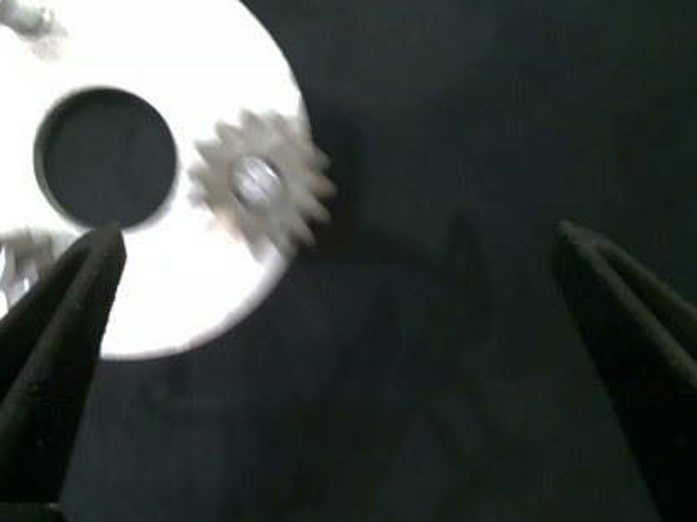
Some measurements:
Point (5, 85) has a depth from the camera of 6.7 inches.
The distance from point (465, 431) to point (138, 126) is 6.6 inches.
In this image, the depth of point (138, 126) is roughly 7.2 inches.
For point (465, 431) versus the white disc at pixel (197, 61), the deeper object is point (465, 431).
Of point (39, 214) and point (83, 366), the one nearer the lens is point (83, 366).
